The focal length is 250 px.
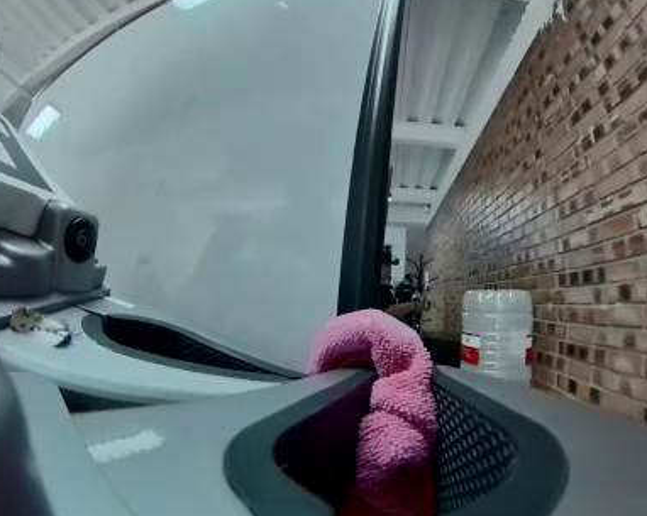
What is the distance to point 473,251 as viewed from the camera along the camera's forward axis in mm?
1562

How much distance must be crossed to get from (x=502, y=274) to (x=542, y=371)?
563mm

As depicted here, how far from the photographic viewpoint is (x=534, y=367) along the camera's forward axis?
75.7cm

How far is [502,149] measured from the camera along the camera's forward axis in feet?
3.56

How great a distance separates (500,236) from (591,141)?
0.76m

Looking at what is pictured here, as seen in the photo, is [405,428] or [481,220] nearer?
[405,428]

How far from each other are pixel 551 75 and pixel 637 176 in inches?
23.98

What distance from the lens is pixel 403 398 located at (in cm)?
8.6

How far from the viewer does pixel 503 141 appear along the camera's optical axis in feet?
3.49

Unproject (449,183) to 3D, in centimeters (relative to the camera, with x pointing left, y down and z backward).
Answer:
(-121.8, -74.8, -226.6)

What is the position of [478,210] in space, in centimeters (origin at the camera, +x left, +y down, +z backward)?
(-100.4, -31.5, -146.5)

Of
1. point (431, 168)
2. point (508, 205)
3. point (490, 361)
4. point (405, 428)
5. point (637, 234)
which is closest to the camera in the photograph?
point (405, 428)

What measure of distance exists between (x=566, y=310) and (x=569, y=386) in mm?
262

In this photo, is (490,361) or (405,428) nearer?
(405,428)

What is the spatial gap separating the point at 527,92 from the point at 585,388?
1.23 meters

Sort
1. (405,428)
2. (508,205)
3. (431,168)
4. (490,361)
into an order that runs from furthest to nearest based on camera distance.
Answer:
(431,168) → (508,205) → (490,361) → (405,428)

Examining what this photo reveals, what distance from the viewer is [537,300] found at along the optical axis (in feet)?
2.55

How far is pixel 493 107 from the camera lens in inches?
46.04

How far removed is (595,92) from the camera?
1.275 ft

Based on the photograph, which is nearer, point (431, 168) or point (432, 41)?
point (432, 41)

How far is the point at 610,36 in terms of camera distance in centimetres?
26.5

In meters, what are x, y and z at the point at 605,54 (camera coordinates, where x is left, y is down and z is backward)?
(-0.739, -0.591, -0.307)

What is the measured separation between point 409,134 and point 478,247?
1.24 metres
